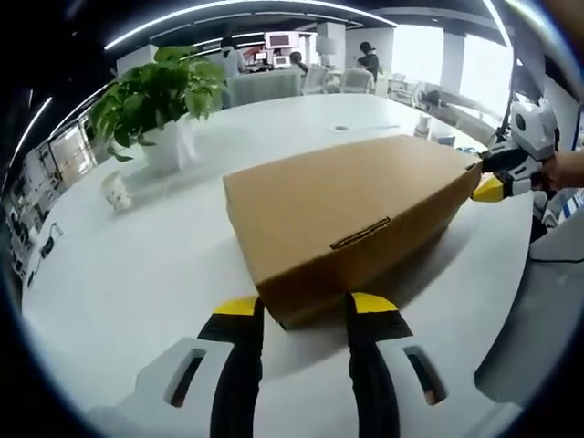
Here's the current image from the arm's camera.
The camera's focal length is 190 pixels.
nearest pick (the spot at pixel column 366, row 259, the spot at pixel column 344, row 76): The spot at pixel column 366, row 259
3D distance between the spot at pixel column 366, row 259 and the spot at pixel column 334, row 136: 17.7 inches
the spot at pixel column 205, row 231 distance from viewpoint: 10.3 inches
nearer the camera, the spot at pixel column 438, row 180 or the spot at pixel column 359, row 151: The spot at pixel column 438, row 180
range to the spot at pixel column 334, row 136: 19.3 inches
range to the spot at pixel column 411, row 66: 131.0 inches
